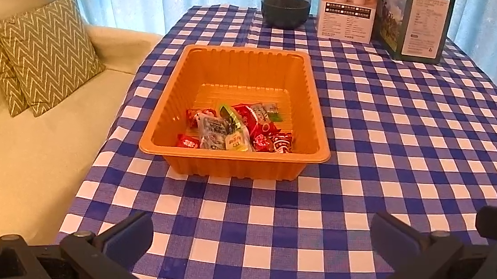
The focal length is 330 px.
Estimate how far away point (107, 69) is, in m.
1.266
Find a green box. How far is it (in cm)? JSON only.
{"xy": [414, 14], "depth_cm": 64.8}
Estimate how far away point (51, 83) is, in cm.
104.6
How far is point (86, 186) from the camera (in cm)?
38.5
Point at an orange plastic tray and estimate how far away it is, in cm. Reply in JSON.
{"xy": [208, 77], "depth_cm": 57.7}
